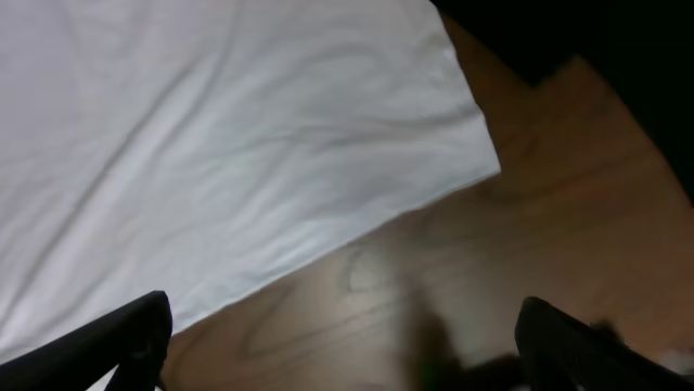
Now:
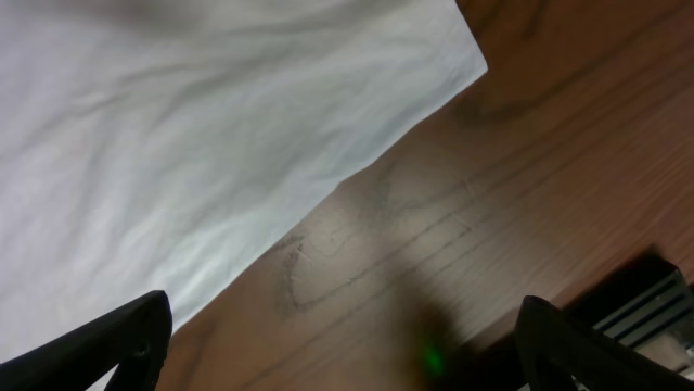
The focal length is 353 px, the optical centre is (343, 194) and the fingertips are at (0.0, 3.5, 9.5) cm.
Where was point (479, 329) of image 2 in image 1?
[469, 350]
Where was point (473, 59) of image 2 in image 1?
[491, 161]
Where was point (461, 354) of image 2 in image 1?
[452, 366]
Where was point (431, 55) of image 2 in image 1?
[466, 154]
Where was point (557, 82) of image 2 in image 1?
[544, 186]
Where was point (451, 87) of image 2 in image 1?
[476, 174]
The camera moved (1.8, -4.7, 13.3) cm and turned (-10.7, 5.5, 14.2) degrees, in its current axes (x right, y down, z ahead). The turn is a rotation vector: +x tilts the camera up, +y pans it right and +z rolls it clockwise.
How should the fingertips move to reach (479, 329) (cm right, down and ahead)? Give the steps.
Match in image 1: (469, 350)
Lens distortion: small
With the camera's turn undone = (469, 350) rotated by (10.7, -5.5, -14.2) degrees = (450, 246)
Parallax in y = 246 - 329 = -83 px
Pixels from centre = 246 - 194 = 52 px
Depth = (focal length * move down - pixels from centre * move ahead) / parallax = (353 * (-4.7) - 52 * 13.3) / (-83) = (-1659.1 - 691.6) / (-83) = -2350.7 / (-83) = 28.3 cm
Right of the camera = (x - centre x) * depth / focal length = (479 - 343) * 28.3 / 353 = 10.9 cm
Down from the camera = (y - centre y) * depth / focal length = (329 - 194) * 28.3 / 353 = 10.8 cm
Offset = (right, down, depth) - fingertips = (10.9, 10.8, 28.3) - (0.0, 3.5, 9.5) = (10.9, 7.3, 18.8) cm
Would closing now pinch that exact spot? no
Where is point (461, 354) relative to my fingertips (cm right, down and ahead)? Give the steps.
Match in image 1: (452, 366)
Lens distortion: small
With the camera's turn undone = (452, 366) rotated by (10.7, -5.5, -14.2) degrees = (438, 263)
Parallax in y = 263 - 354 = -91 px
Pixels from centre = 263 - 194 = 69 px
Depth = (focal length * move down - pixels from centre * move ahead) / parallax = (353 * (-4.7) - 69 * 13.3) / (-91) = (-1659.1 - 917.7) / (-91) = -2576.8 / (-91) = 28.3 cm
Right of the camera = (x - centre x) * depth / focal length = (461 - 343) * 28.3 / 353 = 9.5 cm
Down from the camera = (y - centre y) * depth / focal length = (354 - 194) * 28.3 / 353 = 12.8 cm
Offset = (right, down, depth) - fingertips = (9.5, 12.8, 28.3) - (0.0, 3.5, 9.5) = (9.5, 9.3, 18.8) cm
Would closing now pinch that exact spot? no
